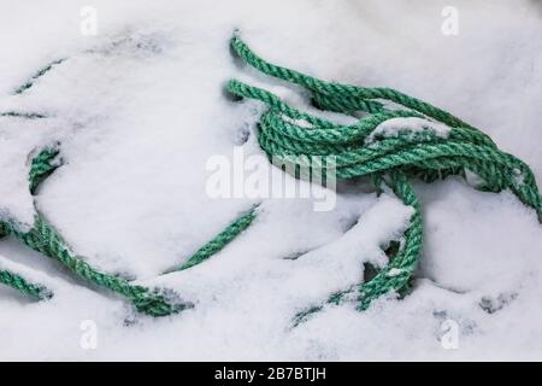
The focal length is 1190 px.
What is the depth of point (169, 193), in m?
1.395
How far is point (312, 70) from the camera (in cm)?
145.5
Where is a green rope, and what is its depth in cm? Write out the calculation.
Position in the image: (219, 240)
Edge pixels: (165, 273), (257, 206)
Size in the image = sqrt((257 - 165)^2 + (273 - 206)^2) = 114 px
True size ≈ 13.0 cm
Distance = focal length * true size / size in the image = 1190 * 13.0 / 114 = 135.7 cm
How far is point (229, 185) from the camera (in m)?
1.403
